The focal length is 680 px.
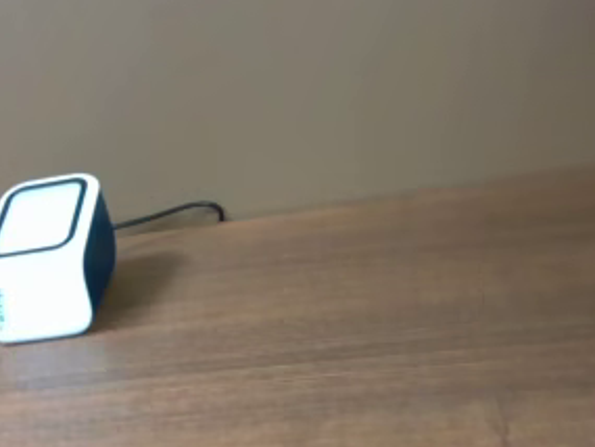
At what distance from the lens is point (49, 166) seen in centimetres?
62.7

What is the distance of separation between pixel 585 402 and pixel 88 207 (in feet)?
1.221

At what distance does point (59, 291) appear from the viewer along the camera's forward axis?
488 millimetres

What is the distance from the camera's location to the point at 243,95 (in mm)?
590

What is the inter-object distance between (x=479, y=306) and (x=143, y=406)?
0.733 feet

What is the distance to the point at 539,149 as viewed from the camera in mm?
600

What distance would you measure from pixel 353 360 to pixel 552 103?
0.308 metres

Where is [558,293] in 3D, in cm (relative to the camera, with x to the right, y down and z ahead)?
(16.8, 4.5, 44.1)

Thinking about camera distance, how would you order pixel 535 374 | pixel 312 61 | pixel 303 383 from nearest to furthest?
pixel 535 374 → pixel 303 383 → pixel 312 61

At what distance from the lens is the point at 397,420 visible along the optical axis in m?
0.364

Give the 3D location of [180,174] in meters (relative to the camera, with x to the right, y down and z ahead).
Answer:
(-0.109, -0.045, 0.626)

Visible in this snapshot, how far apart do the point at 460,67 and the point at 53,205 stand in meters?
0.353

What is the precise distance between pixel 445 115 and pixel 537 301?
211mm

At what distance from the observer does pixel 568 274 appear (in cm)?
45.8

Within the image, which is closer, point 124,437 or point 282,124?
point 124,437

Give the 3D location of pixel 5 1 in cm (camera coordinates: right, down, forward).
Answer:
(-24.6, -18.7, 56.2)

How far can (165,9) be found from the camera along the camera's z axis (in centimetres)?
56.0

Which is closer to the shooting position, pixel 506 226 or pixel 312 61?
pixel 506 226

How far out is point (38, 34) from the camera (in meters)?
0.573

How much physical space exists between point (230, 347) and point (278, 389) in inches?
2.40

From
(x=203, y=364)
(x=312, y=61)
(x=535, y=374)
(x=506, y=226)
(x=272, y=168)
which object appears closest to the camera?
(x=535, y=374)

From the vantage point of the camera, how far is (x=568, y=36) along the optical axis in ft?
1.828

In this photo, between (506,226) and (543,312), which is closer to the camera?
(543,312)
